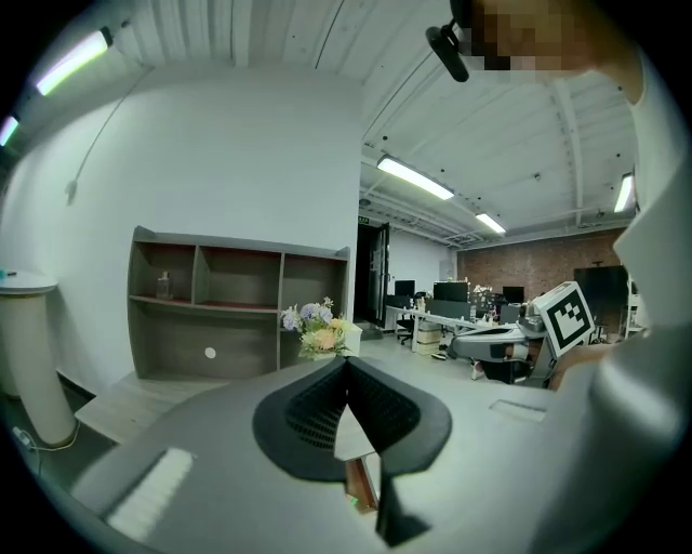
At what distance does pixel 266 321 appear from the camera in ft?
2.055

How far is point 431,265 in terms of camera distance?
4057 mm

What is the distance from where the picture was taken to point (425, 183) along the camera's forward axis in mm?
1628

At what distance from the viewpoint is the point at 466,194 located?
2.260 meters

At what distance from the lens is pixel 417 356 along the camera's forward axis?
244.2 cm

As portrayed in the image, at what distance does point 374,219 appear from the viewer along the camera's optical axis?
3.267 m

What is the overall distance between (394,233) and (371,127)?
2511mm

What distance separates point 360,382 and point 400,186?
283.9 centimetres

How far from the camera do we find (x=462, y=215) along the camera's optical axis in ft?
9.522

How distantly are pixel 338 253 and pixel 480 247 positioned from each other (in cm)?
495.6

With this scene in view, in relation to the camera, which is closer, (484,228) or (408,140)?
(408,140)

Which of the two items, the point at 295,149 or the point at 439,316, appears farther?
the point at 439,316

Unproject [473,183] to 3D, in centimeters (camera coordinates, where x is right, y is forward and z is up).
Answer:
(201.3, 194.9, 146.6)

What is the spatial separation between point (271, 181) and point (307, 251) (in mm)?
371

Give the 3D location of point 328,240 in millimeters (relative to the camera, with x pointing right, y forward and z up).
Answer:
(-74, 743, 169)

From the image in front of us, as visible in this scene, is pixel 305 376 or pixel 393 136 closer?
pixel 305 376

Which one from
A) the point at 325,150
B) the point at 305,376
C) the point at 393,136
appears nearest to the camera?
the point at 305,376

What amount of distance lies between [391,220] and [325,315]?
349.5 centimetres

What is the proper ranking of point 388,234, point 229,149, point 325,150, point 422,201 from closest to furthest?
point 229,149
point 325,150
point 422,201
point 388,234

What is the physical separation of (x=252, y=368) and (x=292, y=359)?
0.181 metres

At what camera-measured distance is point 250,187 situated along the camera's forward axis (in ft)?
1.999

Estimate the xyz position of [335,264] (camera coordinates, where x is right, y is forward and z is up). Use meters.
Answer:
(-0.037, 0.713, 0.055)

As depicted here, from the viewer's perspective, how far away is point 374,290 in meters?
3.486
